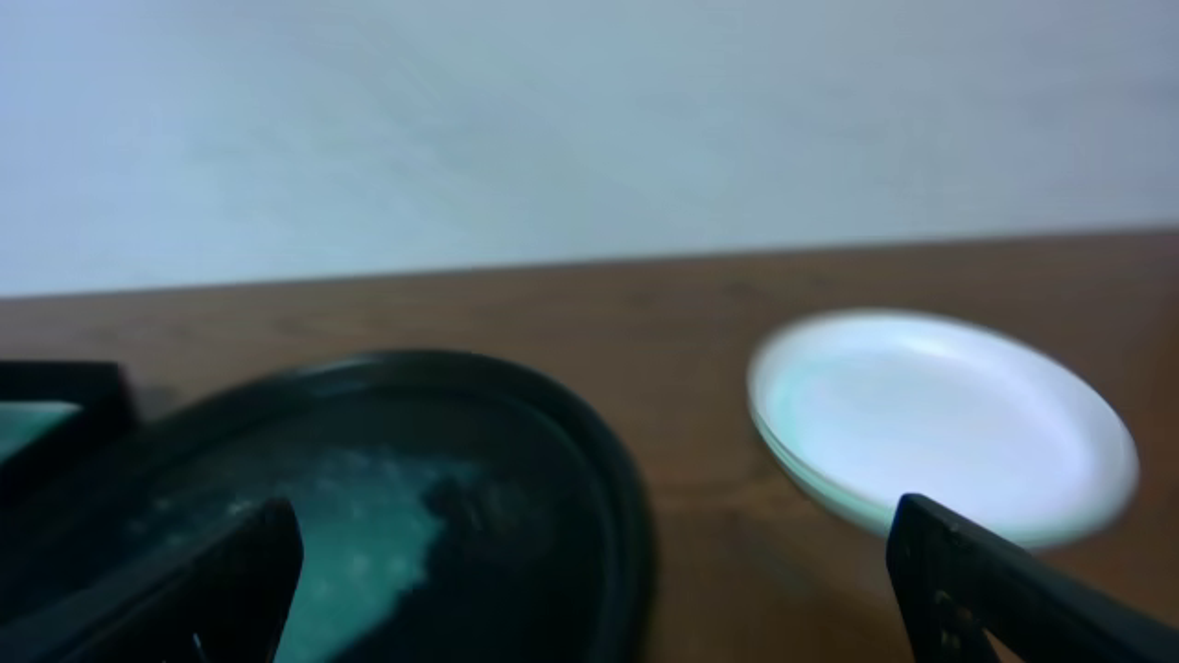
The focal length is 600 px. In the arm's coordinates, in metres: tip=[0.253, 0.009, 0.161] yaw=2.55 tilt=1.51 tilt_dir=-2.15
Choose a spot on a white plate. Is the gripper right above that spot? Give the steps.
White plate: at (910, 404)
Going straight down, the gripper lands: below the picture
Offset right in the picture ≈ 0.179 m
Offset up in the picture ≈ 0.234 m
Picture right, in the arm's axes = (cos(yaw), sin(yaw)) = (cos(2.55), sin(2.55)) = (-0.830, 0.558)
Picture up, in the arm's axes = (-sin(yaw), cos(yaw)) = (-0.558, -0.830)
Move = offset right × picture right + offset up × picture up = 0.179 × (-0.830, 0.558) + 0.234 × (-0.558, -0.830) = (-0.279, -0.094) m
New position = tip + move = (0.253, 0.009) + (-0.279, -0.094) = (-0.026, -0.085) m
Distance to move = √((-0.279)² + (-0.094)²) = 0.294 m
Lined up (within 0.02 m)? 0.294 ≥ 0.02, so no
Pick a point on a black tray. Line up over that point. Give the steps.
Black tray: at (435, 448)
Going straight down, the gripper lands: below the picture
Offset right in the picture ≈ -0.116 m
Offset up in the picture ≈ 0.230 m
Picture right, in the arm's axes = (cos(yaw), sin(yaw)) = (cos(2.55), sin(2.55)) = (-0.830, 0.558)
Picture up, in the arm's axes = (-sin(yaw), cos(yaw)) = (-0.558, -0.830)
Move = offset right × picture right + offset up × picture up = -0.116 × (-0.830, 0.558) + 0.230 × (-0.558, -0.830) = (-0.032, -0.256) m
New position = tip + move = (0.253, 0.009) + (-0.032, -0.256) = (0.221, -0.247) m
Distance to move = √((-0.032)² + (-0.256)²) = 0.258 m
Lined up before the move (within 0.02 m)? 0.258 ≥ 0.02, so no
